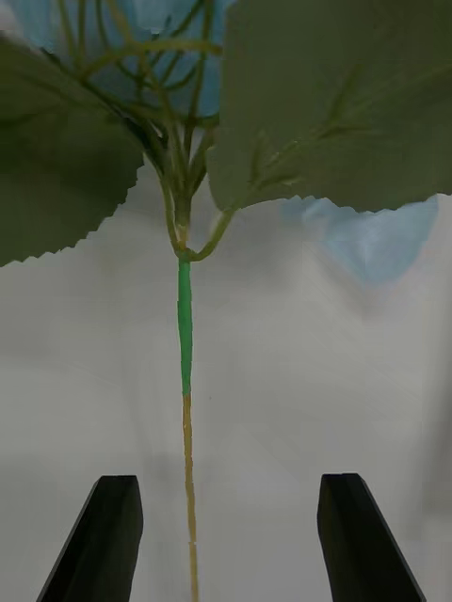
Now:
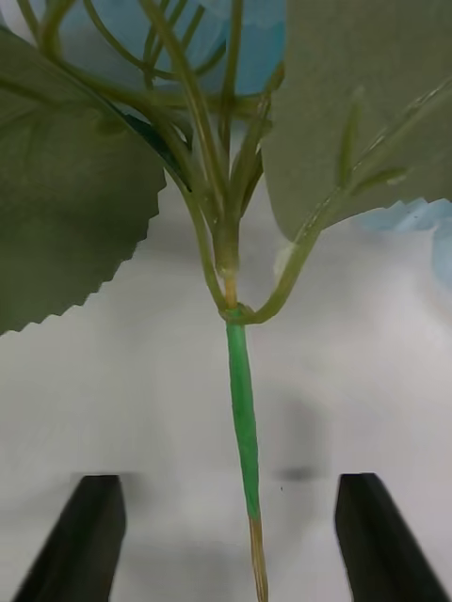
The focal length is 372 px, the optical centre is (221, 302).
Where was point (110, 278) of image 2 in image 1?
[96, 229]
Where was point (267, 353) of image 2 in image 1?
[207, 295]
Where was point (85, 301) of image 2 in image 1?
[76, 244]
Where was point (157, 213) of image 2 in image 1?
[134, 184]
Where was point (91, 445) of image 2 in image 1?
[71, 352]
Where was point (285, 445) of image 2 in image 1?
[215, 364]
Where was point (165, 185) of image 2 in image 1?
[142, 165]
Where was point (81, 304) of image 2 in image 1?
[73, 246]
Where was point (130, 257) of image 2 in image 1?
[111, 214]
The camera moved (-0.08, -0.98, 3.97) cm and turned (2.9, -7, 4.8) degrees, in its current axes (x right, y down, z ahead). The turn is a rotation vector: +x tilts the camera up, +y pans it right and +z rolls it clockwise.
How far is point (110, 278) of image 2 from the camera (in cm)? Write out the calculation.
In image 1: (96, 229)
Lens distortion: small
Corrected for the turn = (96, 229) rotated by (-2.9, 7, -4.8) degrees = (141, 259)
Parallax in x = 141 - 110 = 31 px
Pixels from centre = 141 - 221 = -80 px
Depth = (focal length * move right - pixels from centre * move ahead) / parallax = (372 * (-0.08) - (-80) * 3.97) / 31 = (-29.76 - (-317.6)) / 31 = 287.84 / 31 = 9.3 cm
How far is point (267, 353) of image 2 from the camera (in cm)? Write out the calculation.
In image 1: (207, 295)
Lens distortion: small
Corrected for the turn = (207, 295) rotated by (-2.9, 7, -4.8) degrees = (253, 313)
Parallax in y = 313 - 353 = -40 px
Pixels from centre = 313 - 302 = 11 px
Depth = (focal length * move down - pixels from centre * move ahead) / parallax = (372 * (-0.98) - 11 * 3.97) / (-40) = (-364.56 - 43.67) / (-40) = -408.23 / (-40) = 10.2 cm
